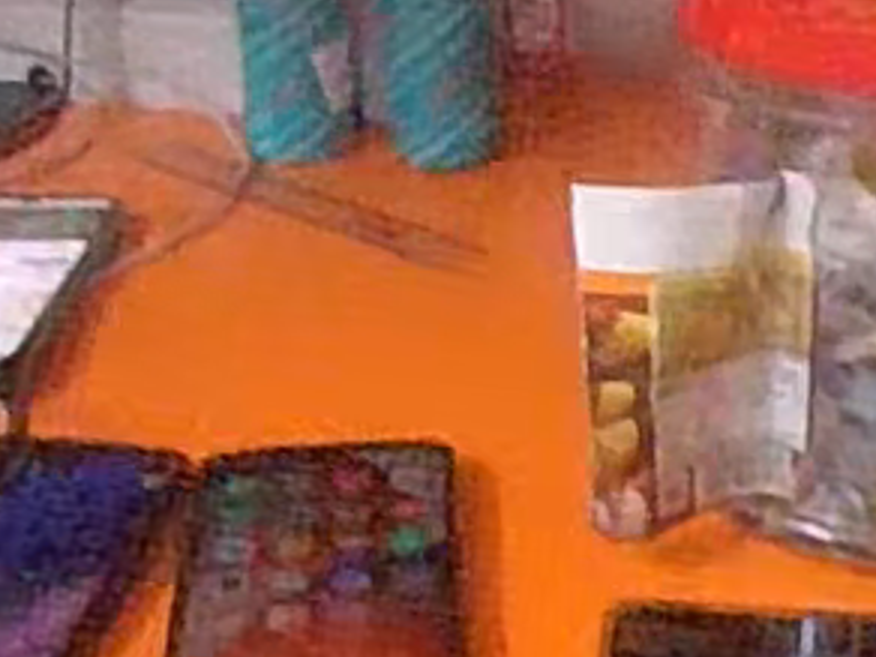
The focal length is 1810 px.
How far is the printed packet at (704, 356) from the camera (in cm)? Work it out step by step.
Edge pixels: (672, 183), (672, 528)
Physical size ≈ 9.6 cm
Size in pixels = 528 - 183 = 345 px
Distance from the camera = focal length · physical size / size in pixels = 1810 · 9.6 / 345 = 50.4 cm
